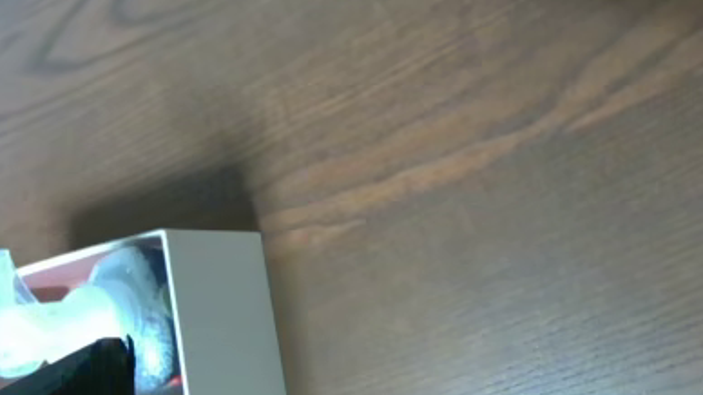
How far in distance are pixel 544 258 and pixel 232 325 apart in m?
0.187

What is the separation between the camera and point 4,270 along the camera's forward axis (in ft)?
0.915

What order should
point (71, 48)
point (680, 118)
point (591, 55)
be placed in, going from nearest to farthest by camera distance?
point (680, 118) → point (591, 55) → point (71, 48)

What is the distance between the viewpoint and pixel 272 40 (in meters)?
0.425

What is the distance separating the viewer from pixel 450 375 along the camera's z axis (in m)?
0.351

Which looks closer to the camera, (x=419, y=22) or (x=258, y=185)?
(x=419, y=22)

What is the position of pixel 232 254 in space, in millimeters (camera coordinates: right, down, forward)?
(-73, 35, 381)

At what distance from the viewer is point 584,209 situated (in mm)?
321

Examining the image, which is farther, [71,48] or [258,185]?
[71,48]

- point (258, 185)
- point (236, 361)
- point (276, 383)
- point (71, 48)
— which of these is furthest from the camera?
point (71, 48)

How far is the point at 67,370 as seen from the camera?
0.086m

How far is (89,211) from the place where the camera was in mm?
493

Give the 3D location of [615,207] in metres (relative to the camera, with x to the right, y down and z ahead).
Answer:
(0.147, 0.006, 0.313)

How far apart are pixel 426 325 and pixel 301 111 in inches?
6.56

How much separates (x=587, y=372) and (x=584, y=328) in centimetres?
2.4

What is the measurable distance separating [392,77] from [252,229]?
0.470 ft

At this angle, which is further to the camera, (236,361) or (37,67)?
(37,67)

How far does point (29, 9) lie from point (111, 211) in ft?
0.686

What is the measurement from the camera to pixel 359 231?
384mm

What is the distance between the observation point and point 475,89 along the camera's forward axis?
35.4 cm

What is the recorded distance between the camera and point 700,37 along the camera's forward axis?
298mm

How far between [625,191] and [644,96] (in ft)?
0.176

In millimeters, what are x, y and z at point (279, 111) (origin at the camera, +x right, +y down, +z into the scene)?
(-48, -60, 418)
